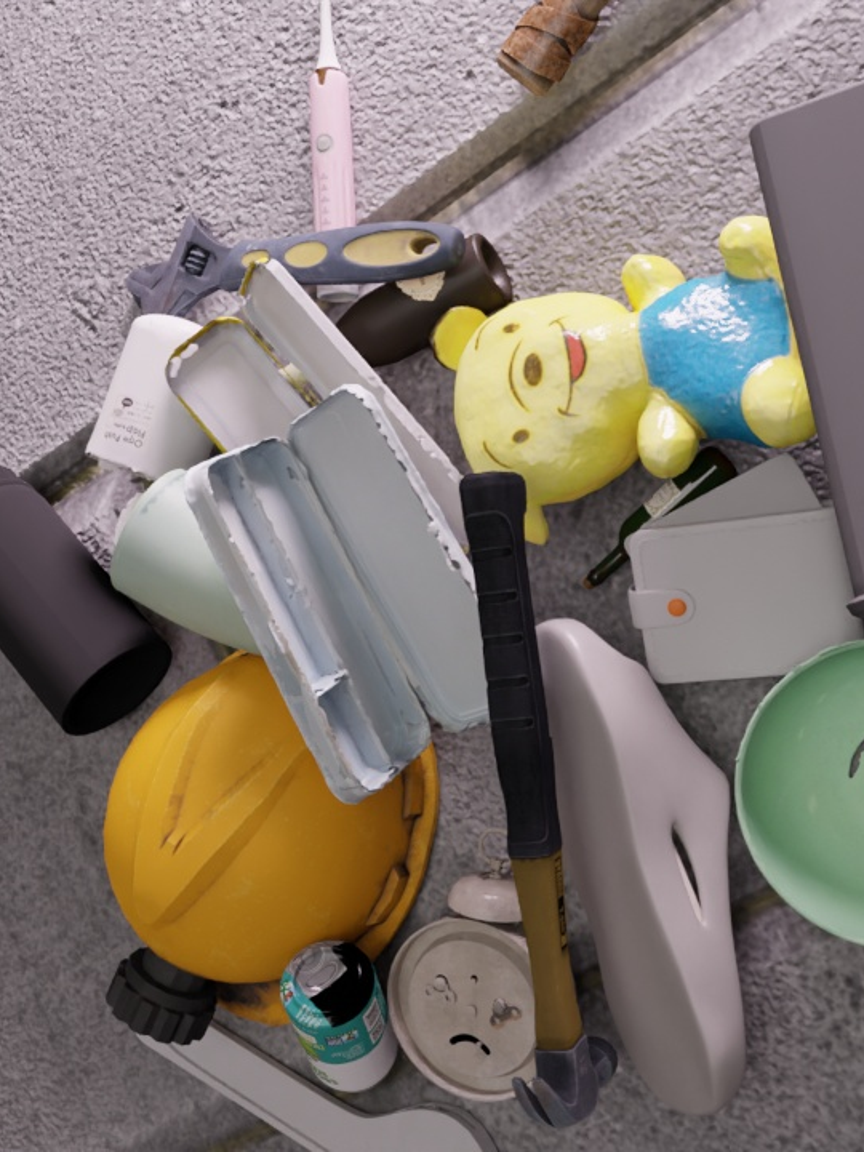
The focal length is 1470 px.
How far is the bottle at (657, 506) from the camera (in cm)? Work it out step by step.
Edges: (581, 582), (731, 461)
Physical span ~ 10.8 cm
Span in pixels = sqrt((731 - 581)**2 + (582 - 461)**2) = 193 px
Distance = focal length * physical span / span in pixels = 1470 * 10.8 / 193 = 82.3 cm
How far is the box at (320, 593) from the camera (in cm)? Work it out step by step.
Edges: (232, 450), (402, 771)
Physical span ~ 19.8 cm
Span in pixels = sqrt((402 - 232)**2 + (771 - 450)**2) = 363 px
Distance = focal length * physical span / span in pixels = 1470 * 19.8 / 363 = 80.2 cm
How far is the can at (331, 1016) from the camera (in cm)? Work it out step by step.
Edges: (309, 945), (373, 1087)
Physical span ~ 9.0 cm
Span in pixels = sqrt((373 - 309)**2 + (1087 - 945)**2) = 156 px
Distance = focal length * physical span / span in pixels = 1470 * 9.0 / 156 = 84.8 cm
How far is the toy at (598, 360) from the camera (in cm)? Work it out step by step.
Edges: (459, 438), (793, 330)
Physical span ~ 19.0 cm
Span in pixels = sqrt((793 - 459)**2 + (438 - 330)**2) = 351 px
Distance = focal length * physical span / span in pixels = 1470 * 19.0 / 351 = 79.6 cm
